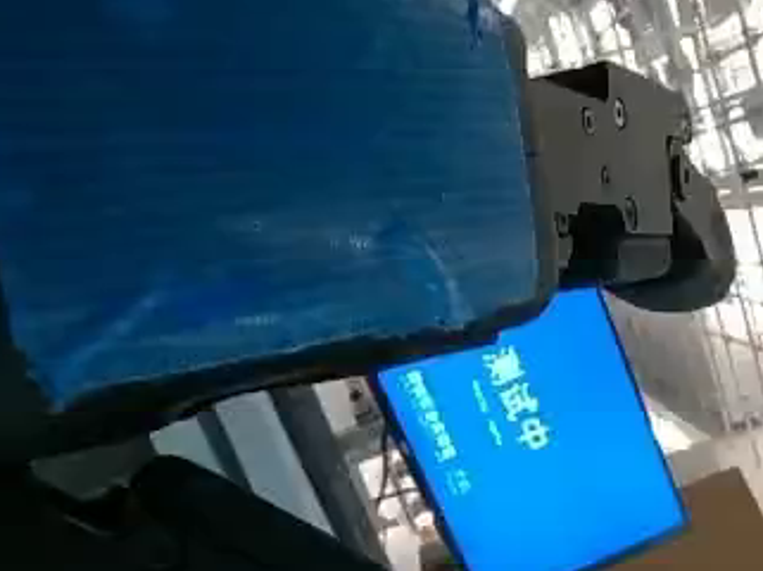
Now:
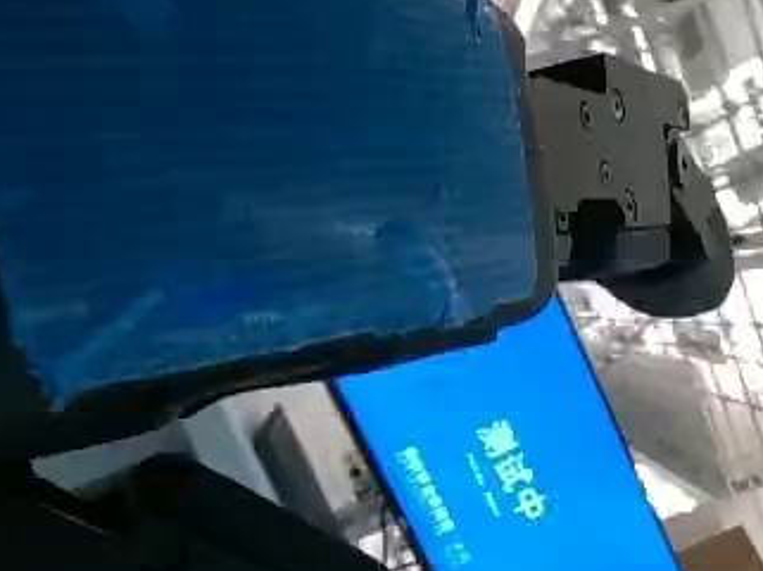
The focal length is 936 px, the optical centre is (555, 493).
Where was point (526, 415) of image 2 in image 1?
[534, 344]
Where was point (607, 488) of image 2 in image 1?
[612, 422]
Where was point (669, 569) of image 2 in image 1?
[670, 506]
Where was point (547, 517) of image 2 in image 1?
[550, 448]
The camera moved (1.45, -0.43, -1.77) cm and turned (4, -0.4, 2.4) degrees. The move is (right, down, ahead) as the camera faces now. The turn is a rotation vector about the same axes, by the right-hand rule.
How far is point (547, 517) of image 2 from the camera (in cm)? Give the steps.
Same point in image 1: (550, 448)
Lens distortion: small
Without the rotation = (550, 448) rotated by (-4, 0.4, -2.4) degrees = (556, 513)
Parallax in x = 556 - 547 = 9 px, too small to triangulate
Estimated depth ≈ 142.2 cm
